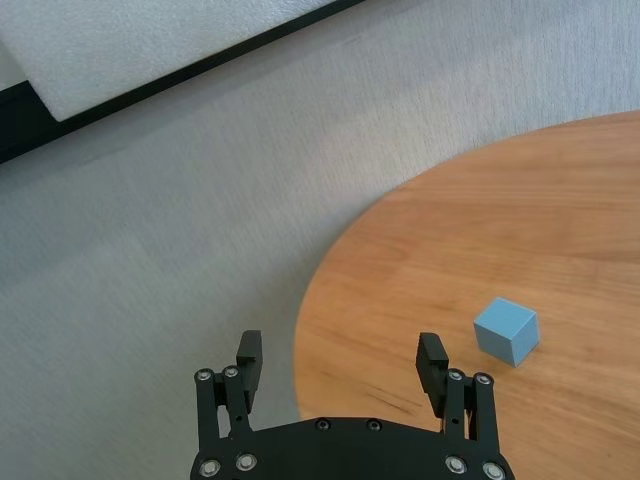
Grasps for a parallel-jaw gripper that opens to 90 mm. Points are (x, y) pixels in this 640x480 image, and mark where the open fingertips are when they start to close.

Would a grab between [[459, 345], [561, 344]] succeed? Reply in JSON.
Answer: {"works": true}

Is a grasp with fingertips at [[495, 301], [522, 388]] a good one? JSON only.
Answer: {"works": true}

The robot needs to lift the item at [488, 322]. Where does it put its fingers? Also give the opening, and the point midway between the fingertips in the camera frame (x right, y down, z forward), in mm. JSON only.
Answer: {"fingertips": [[476, 371], [533, 308]], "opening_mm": 72, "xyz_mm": [140, 70, 287]}

